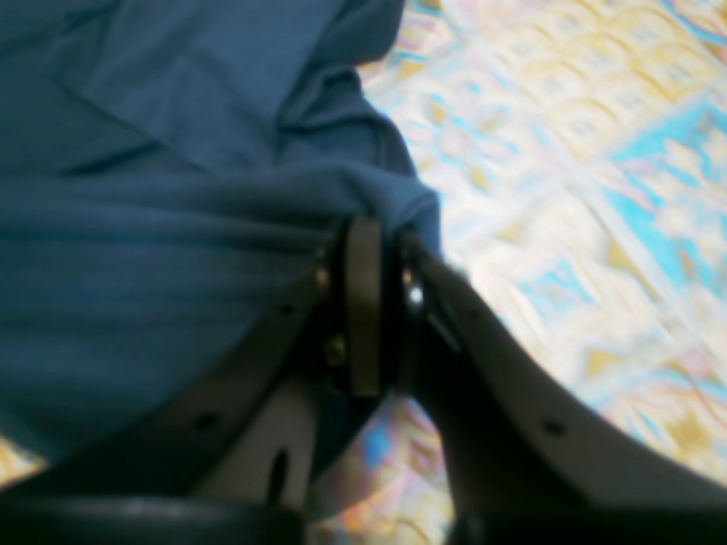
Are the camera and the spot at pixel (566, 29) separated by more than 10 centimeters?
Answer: Yes.
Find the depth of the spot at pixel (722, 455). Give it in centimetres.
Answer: That's 16 centimeters.
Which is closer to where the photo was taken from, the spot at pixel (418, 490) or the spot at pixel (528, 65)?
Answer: the spot at pixel (418, 490)
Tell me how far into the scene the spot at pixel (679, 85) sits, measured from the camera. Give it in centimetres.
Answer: Roughly 21 centimeters.
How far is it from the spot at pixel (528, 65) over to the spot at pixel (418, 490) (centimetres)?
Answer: It comes to 22 centimeters.
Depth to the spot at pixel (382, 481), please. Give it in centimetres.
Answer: Close to 18 centimeters.
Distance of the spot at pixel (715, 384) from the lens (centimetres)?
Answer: The depth is 17 centimeters.
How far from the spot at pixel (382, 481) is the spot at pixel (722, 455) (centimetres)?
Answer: Best guess: 14 centimeters.
